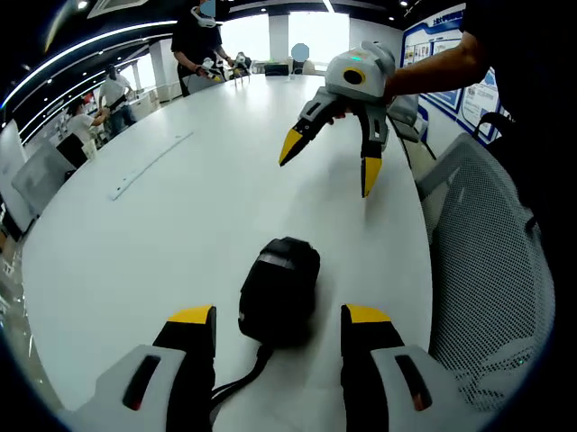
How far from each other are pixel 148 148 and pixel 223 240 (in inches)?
18.69

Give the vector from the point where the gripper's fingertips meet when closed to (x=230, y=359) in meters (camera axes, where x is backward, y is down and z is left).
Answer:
(-0.028, 0.080, 0.057)

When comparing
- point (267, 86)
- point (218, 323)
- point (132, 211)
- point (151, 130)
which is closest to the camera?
point (218, 323)

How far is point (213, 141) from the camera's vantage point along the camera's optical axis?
0.43 metres

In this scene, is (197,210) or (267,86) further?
(267,86)

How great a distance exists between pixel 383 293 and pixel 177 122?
799 millimetres

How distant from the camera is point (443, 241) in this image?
22.9 centimetres

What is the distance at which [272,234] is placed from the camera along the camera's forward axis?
0.806 ft

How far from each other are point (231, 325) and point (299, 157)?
315 millimetres

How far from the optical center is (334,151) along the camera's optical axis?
0.39 meters

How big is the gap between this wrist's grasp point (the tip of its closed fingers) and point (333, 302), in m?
0.09

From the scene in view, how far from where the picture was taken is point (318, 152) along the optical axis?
1.254 ft

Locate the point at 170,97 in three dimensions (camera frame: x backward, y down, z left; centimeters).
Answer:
(-380.9, -338.2, 319.3)

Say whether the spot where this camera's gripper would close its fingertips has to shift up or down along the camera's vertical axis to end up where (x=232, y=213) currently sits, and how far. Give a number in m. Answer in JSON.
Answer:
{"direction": "up", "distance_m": 0.065}

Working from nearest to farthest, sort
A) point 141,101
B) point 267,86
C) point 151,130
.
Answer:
point 151,130 → point 267,86 → point 141,101

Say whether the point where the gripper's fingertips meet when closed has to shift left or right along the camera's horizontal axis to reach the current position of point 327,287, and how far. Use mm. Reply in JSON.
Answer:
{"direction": "right", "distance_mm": 44}

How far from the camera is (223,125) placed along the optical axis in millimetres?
503

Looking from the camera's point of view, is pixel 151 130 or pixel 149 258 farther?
pixel 151 130

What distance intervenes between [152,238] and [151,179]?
175 millimetres

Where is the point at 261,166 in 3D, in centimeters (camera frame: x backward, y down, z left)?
(-34.7, -9.9, 4.5)

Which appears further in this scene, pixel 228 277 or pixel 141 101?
pixel 141 101

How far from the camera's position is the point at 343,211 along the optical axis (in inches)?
10.65

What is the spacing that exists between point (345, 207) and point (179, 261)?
24.7cm

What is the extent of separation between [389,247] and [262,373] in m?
0.22

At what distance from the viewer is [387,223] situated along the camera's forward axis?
0.26m

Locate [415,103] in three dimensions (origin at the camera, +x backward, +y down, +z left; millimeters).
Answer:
(-1378, -1206, -1366)

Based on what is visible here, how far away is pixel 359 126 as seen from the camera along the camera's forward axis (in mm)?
509
